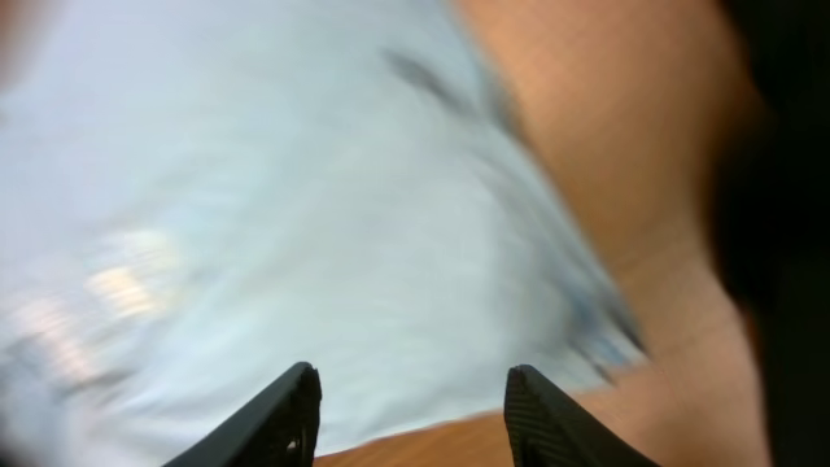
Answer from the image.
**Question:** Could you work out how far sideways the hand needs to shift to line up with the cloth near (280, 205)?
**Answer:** 7.3 centimeters to the left, more or less.

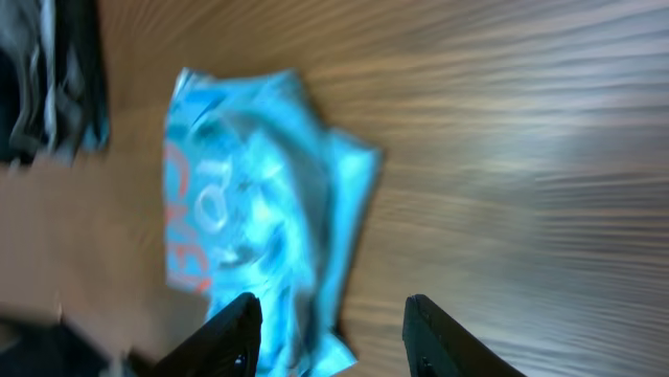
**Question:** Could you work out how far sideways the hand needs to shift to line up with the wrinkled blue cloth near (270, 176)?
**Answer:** 4.0 centimeters to the left, more or less.

